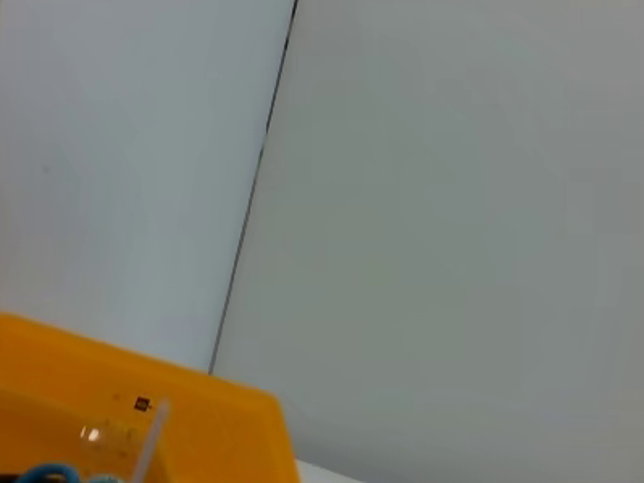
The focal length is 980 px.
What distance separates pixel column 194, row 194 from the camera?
0.792 m.
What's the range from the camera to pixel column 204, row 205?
0.818 m.
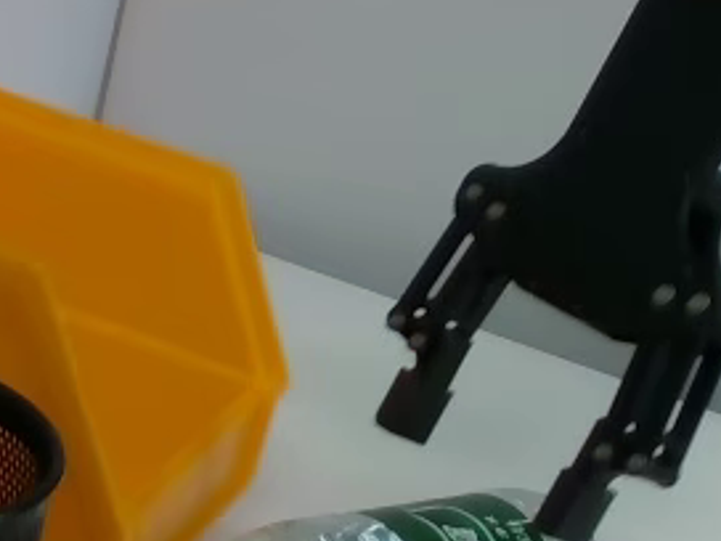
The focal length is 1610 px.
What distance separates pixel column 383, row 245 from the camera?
0.887 m.
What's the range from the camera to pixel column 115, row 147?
0.513 m.
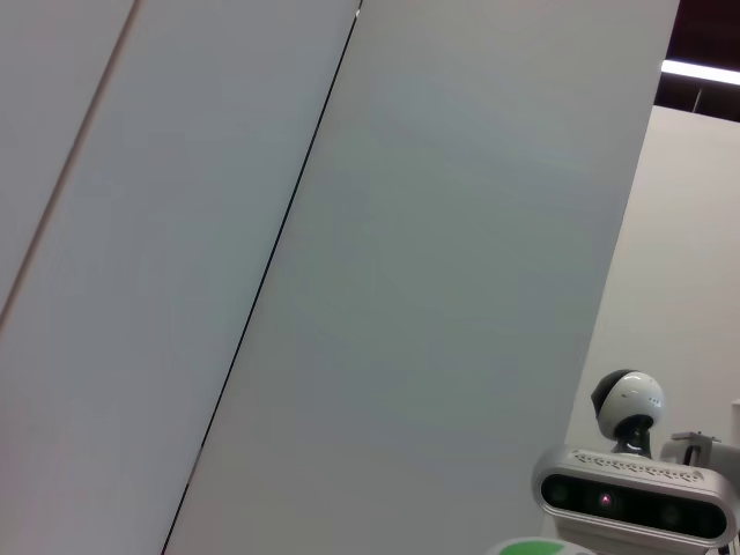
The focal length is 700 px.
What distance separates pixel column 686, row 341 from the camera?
2.978 m.
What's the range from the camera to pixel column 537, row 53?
0.854 m.
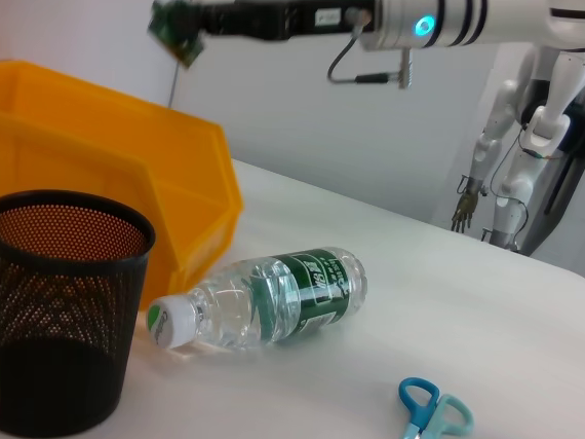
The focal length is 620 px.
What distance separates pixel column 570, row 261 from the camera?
2.078 m.
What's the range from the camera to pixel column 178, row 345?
0.386 m.
